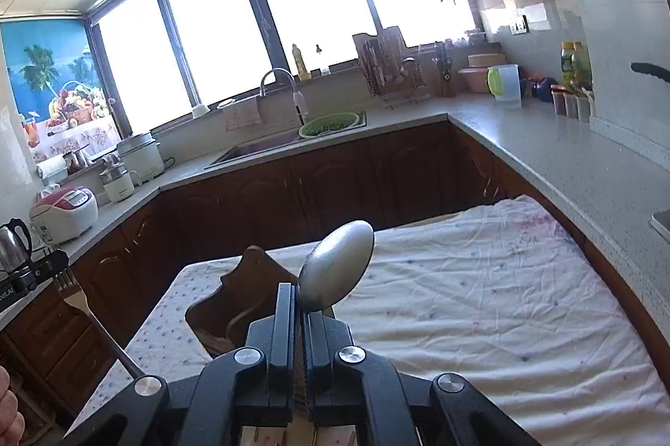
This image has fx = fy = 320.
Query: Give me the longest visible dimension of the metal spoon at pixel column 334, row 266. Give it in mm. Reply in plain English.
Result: In real life, the metal spoon at pixel column 334, row 266 is about 38 mm long.
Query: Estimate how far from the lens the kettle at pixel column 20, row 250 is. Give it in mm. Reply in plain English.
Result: From where the picture was taken, the kettle at pixel column 20, row 250 is about 1019 mm away.
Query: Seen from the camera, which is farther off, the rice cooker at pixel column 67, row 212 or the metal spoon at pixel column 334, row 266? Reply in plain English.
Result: Of the rice cooker at pixel column 67, row 212 and the metal spoon at pixel column 334, row 266, the more remote from the camera is the rice cooker.
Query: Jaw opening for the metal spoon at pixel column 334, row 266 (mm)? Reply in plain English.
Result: From the image, the width of the metal spoon at pixel column 334, row 266 is estimated at 19 mm.
